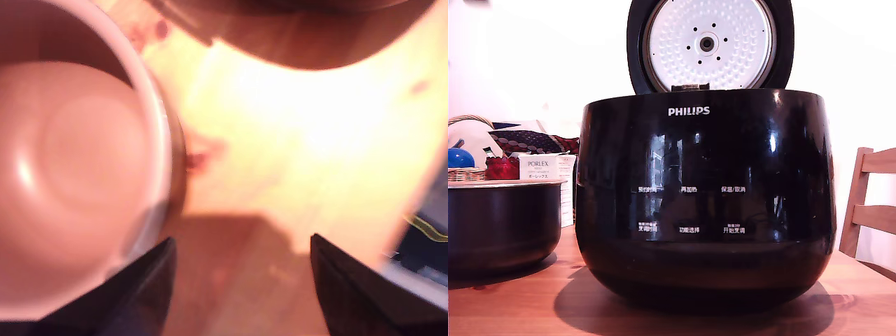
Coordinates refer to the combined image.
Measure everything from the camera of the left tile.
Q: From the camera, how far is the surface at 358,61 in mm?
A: About 251 millimetres from the camera.
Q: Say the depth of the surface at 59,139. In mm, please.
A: I'd estimate 254 millimetres.
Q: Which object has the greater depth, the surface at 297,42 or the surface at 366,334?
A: Looks like the surface at 297,42.
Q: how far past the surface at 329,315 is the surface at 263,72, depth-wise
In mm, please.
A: Just about 149 millimetres.
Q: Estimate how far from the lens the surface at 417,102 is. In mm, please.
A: Around 246 millimetres.
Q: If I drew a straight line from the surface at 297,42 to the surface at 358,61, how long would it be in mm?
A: Best guess: 43 millimetres.
